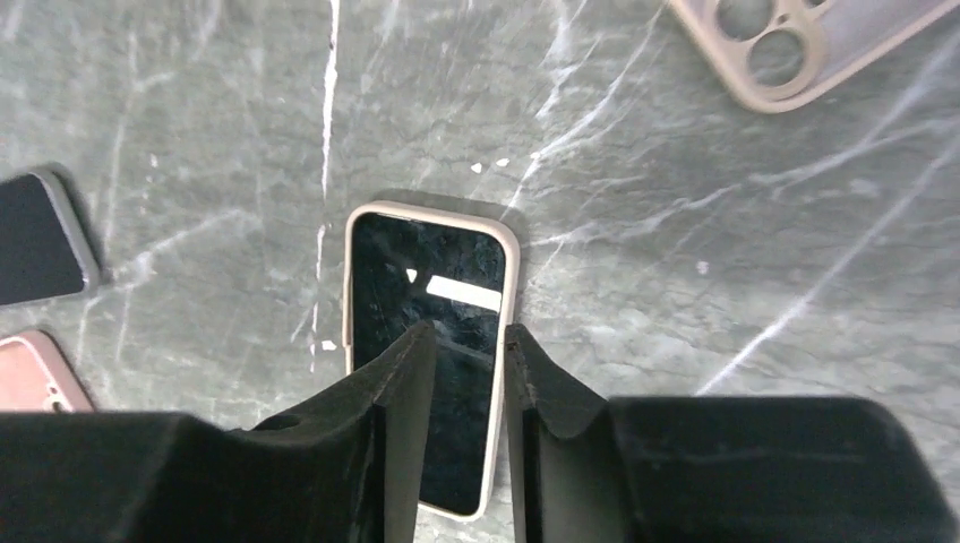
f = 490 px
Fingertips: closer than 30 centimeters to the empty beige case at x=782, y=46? Yep
